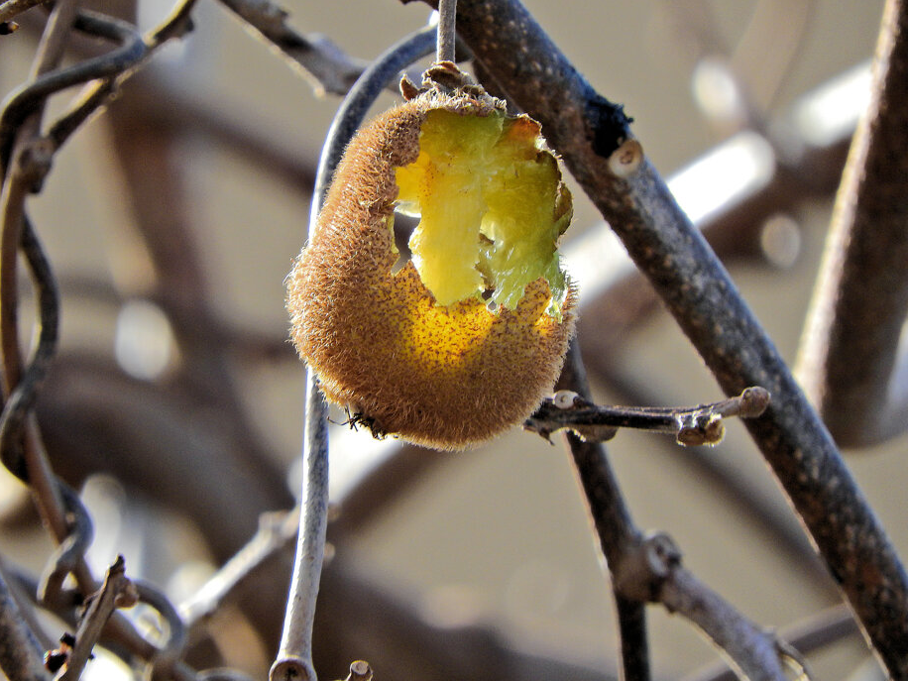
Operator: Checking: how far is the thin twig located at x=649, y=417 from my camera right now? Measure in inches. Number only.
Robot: 9.7
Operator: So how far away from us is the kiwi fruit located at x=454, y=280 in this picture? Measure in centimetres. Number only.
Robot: 25.3
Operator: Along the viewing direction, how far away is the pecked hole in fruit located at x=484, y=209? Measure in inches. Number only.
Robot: 10.1
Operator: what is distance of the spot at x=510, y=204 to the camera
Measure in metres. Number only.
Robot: 0.258
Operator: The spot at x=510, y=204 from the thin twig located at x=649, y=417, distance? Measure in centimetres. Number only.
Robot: 4.0
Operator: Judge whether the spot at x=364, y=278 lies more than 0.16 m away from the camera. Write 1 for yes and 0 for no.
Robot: 1
